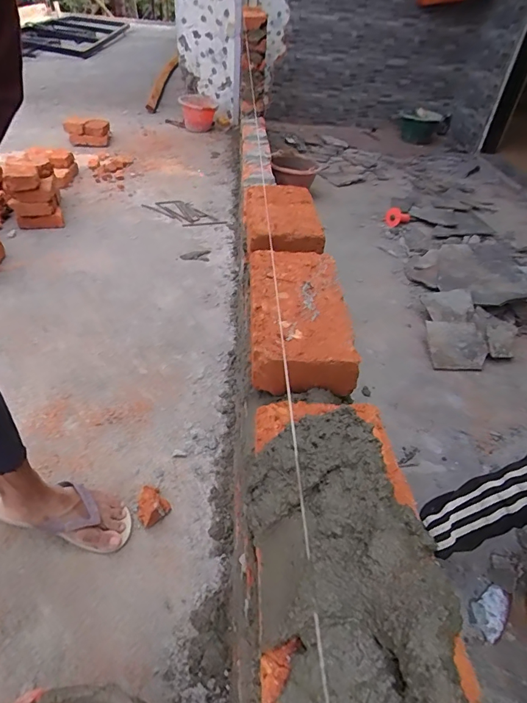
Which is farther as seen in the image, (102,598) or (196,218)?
(196,218)

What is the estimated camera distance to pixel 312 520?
0.228m

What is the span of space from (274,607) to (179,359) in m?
0.910

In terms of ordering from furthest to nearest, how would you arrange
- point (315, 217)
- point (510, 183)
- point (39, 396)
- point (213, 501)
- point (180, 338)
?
point (510, 183) → point (180, 338) → point (39, 396) → point (213, 501) → point (315, 217)

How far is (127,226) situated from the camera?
1660 millimetres

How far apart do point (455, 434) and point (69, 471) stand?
85.8 centimetres

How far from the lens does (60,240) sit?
5.101ft

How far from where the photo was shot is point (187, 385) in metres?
1.017

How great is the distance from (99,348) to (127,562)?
583mm

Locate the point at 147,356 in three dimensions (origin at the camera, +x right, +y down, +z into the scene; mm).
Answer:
(-307, 14, 1083)

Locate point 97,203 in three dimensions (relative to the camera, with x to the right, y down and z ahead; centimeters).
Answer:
(-72.4, -64.7, 178.0)

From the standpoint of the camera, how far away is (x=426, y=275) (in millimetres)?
1416

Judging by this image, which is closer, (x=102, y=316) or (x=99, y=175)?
(x=102, y=316)

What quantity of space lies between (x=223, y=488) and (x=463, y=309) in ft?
2.937

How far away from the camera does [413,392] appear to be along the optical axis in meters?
1.095

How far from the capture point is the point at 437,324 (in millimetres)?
1176

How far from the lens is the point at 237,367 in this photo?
105.6cm

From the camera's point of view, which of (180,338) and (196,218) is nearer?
(180,338)

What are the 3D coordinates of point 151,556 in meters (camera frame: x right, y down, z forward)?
(-0.197, 0.361, 0.718)

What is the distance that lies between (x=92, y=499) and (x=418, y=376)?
2.848 ft

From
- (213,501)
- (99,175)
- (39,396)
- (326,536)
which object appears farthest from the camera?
(99,175)

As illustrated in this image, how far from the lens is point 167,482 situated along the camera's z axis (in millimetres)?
826

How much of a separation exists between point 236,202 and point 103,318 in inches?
37.43
